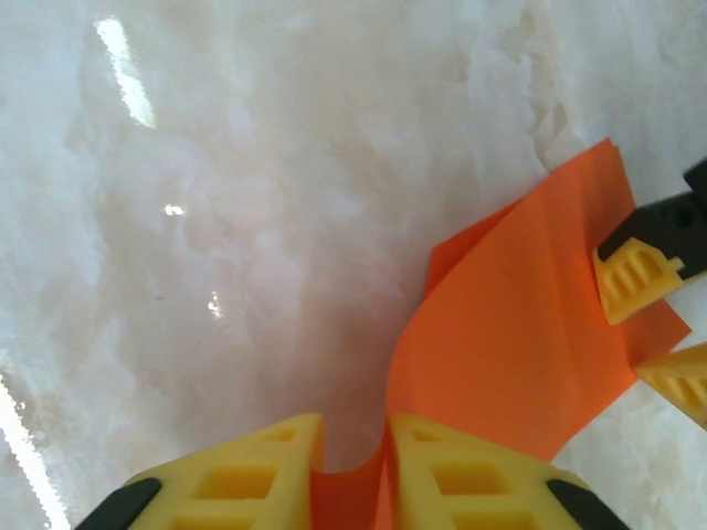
Query: farther from camera: the spot at pixel (295, 152) or the spot at pixel (578, 382)? Answer in JSON.
Result: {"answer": "spot at pixel (578, 382)"}
Query: Give the depth of the spot at pixel (623, 511) relative to the camera. Answer in centimeters. Answer in JSON.
Result: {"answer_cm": 20}
Query: how far away is the spot at pixel (517, 45) from the camera in this shot
Answer in centimeters. Answer in JSON.
Result: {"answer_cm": 16}
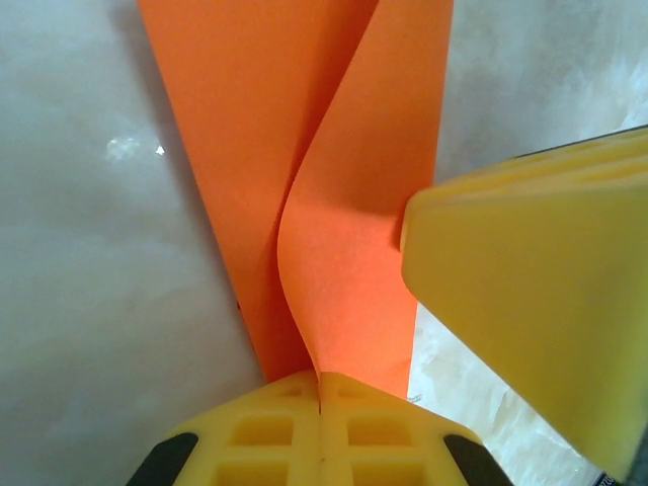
Query: farther from camera: the spot at pixel (408, 338) or the spot at pixel (248, 293)? Answer in JSON.
Result: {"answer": "spot at pixel (408, 338)"}
Query: Give the depth of the spot at pixel (504, 392) relative to the camera. Answer in centimeters. Answer in JSON.
Result: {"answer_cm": 17}
Query: how far away is the spot at pixel (509, 101) from the camera in this shot
Answer in centimeters. Answer in JSON.
Result: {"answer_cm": 12}
